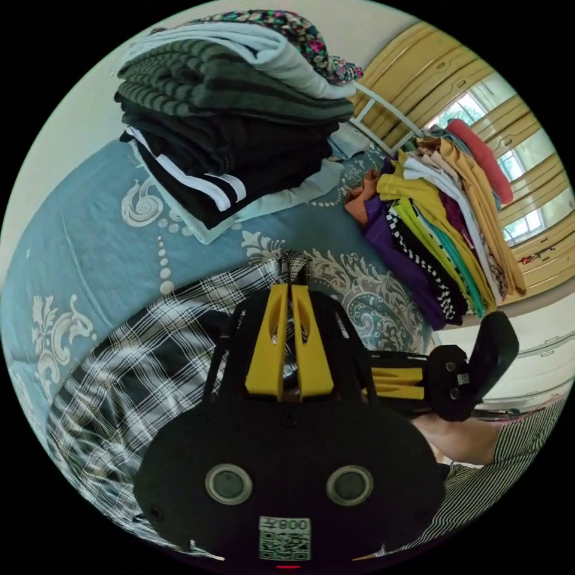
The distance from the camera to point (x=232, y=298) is 27 centimetres.
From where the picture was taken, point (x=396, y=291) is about 44 centimetres away.
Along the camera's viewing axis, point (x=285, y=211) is 36 centimetres out.
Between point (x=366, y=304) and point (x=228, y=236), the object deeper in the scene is point (x=366, y=304).
